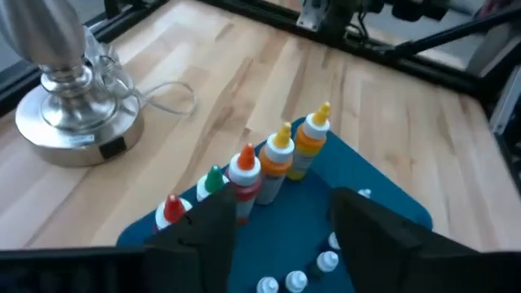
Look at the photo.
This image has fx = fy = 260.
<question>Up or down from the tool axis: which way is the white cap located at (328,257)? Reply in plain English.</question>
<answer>In the gripper's own frame, pointing straight at the white cap located at (328,257) requires the gripper to move down.</answer>
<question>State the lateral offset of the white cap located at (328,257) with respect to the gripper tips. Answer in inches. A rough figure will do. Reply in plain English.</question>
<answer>Measured sideways from the fingers, the position of the white cap located at (328,257) is 2 in right.</answer>
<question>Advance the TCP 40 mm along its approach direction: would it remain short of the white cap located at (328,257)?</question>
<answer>yes</answer>
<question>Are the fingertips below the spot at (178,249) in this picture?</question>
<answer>No.</answer>
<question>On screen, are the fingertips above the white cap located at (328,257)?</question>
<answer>Yes.</answer>
